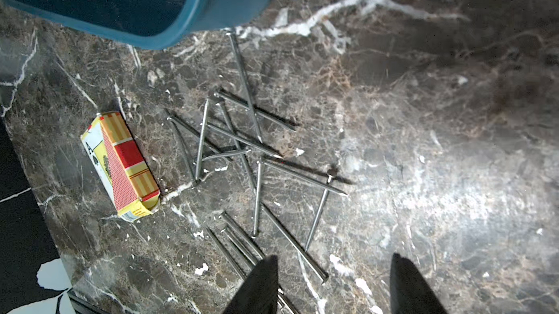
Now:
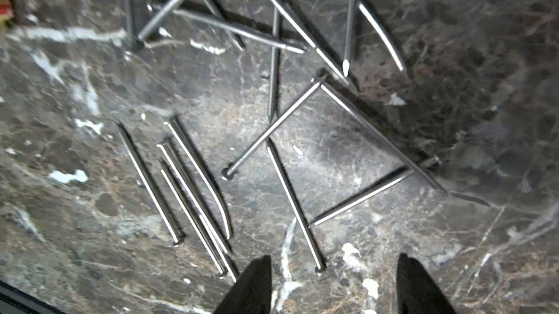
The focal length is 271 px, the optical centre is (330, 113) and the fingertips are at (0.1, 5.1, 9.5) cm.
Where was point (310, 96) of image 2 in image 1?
[265, 170]
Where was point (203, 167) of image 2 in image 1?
[246, 235]
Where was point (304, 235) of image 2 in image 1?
[306, 258]
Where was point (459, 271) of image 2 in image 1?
[401, 248]
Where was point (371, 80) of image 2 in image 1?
[284, 147]
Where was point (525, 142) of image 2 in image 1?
[369, 140]
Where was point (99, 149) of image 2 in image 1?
[206, 246]
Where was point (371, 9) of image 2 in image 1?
[265, 114]
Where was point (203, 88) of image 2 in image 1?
[228, 190]
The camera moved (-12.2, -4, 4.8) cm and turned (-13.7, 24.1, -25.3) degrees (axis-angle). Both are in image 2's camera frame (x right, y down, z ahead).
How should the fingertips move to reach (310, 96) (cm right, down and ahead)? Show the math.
Match in image 1: (265, 170)
Lens distortion: small
With the camera's turn undone = (265, 170) rotated by (13.7, -24.1, 25.3) degrees = (118, 41)
Disparity in x = 118 - 310 = -192 px
Pixels from centre = 118 - 330 = -212 px
Depth = (focal length × move right - pixels from centre × move ahead) / disparity = (271 × (-12.2) - (-212) × 4.8) / (-192) = (-3306.2 - (-1017.6)) / (-192) = -2288.6 / (-192) = 11.9 cm
Right of the camera = (x - centre x) × depth / focal length = (310 - 330) × 11.9 / 271 = -0.9 cm
Down from the camera = (y - centre y) × depth / focal length = (96 - 113) × 11.9 / 271 = -0.7 cm
Offset = (right, down, depth) - fingertips = (-0.9, -0.7, 11.9) - (0.1, 5.1, 9.5) = (-1.0, -5.8, 2.4) cm
Between the fingers? no
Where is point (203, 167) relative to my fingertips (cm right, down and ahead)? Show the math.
Match in image 1: (246, 235)
Lens distortion: small
With the camera's turn undone = (246, 235) rotated by (13.7, -24.1, 25.3) degrees = (62, 103)
Disparity in x = 62 - 203 = -141 px
Pixels from centre = 62 - 330 = -268 px
Depth = (focal length × move right - pixels from centre × move ahead) / disparity = (271 × (-12.2) - (-268) × 4.8) / (-141) = (-3306.2 - (-1286.4)) / (-141) = -2019.8 / (-141) = 14.3 cm
Right of the camera ≈ -6.7 cm
Down from the camera ≈ 2.6 cm
Offset = (right, down, depth) - fingertips = (-6.7, 2.6, 14.3) - (0.1, 5.1, 9.5) = (-6.8, -2.5, 4.8) cm
Between the fingers? no
